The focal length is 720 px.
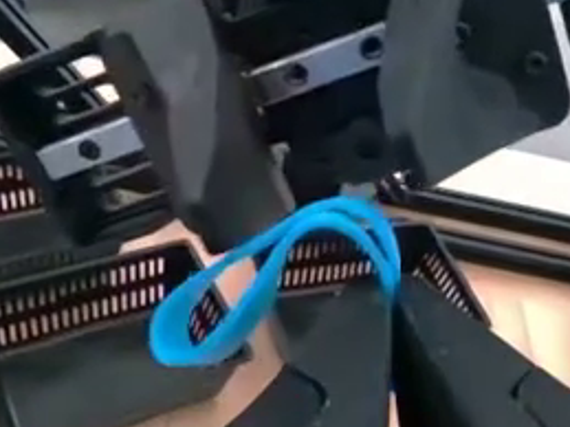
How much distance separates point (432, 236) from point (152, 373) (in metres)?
0.237

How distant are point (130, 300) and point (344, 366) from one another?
46.4 centimetres

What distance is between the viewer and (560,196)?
0.722 metres

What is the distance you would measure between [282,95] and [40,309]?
0.358 m

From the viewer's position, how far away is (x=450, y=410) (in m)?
0.073

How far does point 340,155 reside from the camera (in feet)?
0.637

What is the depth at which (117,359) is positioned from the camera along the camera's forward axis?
0.500 m

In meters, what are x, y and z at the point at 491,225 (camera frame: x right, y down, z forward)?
(0.196, 0.011, 0.668)

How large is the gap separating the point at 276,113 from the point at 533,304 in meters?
0.480

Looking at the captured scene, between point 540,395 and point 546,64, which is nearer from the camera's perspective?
point 540,395

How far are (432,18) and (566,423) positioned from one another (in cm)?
9.7

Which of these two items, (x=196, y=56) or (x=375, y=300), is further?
(x=196, y=56)

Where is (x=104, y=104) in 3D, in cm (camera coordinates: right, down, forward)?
(-5.0, -3.0, 20.1)

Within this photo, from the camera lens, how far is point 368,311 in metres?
0.091

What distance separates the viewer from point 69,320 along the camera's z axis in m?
0.503

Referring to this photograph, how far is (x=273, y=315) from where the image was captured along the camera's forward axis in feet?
1.762

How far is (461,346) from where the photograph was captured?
0.261ft

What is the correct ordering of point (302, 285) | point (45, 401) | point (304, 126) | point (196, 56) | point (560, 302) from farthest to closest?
point (560, 302) > point (302, 285) > point (45, 401) > point (304, 126) > point (196, 56)

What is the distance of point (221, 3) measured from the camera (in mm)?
180

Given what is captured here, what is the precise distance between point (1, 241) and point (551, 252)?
1.514ft

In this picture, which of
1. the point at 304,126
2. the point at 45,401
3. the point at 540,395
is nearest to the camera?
the point at 540,395

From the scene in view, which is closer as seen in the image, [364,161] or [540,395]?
[540,395]

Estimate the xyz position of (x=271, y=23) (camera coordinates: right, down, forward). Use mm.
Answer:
(-3, -48, 181)
